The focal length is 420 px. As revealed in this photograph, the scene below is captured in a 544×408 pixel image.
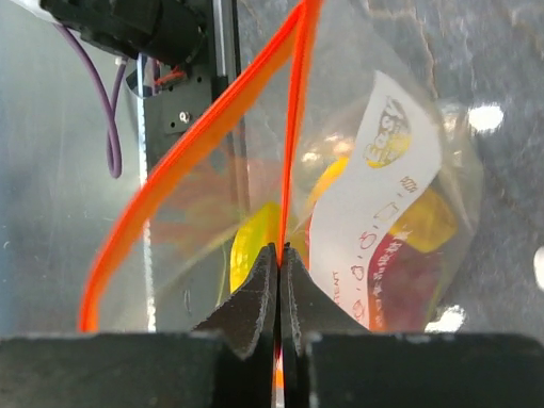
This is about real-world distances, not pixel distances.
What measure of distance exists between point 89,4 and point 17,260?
0.434 meters

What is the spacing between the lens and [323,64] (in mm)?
372

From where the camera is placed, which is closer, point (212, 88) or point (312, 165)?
point (312, 165)

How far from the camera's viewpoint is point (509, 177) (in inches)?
11.57

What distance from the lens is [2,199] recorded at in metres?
0.637

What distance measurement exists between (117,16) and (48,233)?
35.6cm

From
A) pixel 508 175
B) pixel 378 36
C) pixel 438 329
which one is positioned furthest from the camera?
pixel 378 36

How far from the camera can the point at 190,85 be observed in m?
0.437

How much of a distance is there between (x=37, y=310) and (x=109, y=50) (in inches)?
15.66

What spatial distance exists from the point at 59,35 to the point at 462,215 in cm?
56.6

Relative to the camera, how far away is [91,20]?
1.079ft

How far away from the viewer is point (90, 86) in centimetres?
54.0

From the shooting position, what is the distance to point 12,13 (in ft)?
2.096

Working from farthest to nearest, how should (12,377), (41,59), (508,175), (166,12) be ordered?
(41,59)
(166,12)
(508,175)
(12,377)

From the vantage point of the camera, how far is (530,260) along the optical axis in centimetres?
28.6

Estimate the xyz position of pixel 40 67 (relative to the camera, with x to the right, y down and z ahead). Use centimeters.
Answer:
(-32.9, -19.4, 59.8)

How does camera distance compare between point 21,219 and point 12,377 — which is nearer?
point 12,377

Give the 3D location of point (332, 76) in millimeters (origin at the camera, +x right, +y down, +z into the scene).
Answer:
(54, -114, 368)

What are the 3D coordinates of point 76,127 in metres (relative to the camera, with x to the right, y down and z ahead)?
(-0.256, -0.101, 0.552)

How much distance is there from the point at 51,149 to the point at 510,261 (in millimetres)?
564

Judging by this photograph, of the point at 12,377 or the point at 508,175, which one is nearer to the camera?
the point at 12,377

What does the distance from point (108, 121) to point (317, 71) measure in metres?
0.260

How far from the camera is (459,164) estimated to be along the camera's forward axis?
31.1cm
